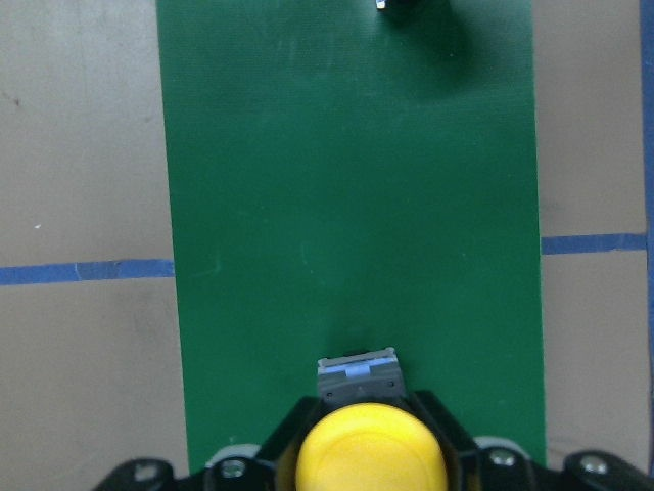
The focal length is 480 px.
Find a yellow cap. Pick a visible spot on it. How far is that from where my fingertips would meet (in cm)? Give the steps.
Where the fingertips would meet: at (364, 416), depth ≈ 16.0 cm
Yellow cap: at (369, 445), depth ≈ 12.1 cm
Forward = object depth - fingertip depth = 12.1 - 16.0 = -3.9 cm
Right of the fingertips ≈ -0.2 cm
Down from the fingertips ≈ -0.7 cm
Straight-line distance = √(forward² + right² + down²) = √((-3.9)² + (-0.2)² + (-0.7)²) = 4.0 cm
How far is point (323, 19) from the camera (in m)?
0.188
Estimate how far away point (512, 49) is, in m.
0.190
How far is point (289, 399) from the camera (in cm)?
19.4
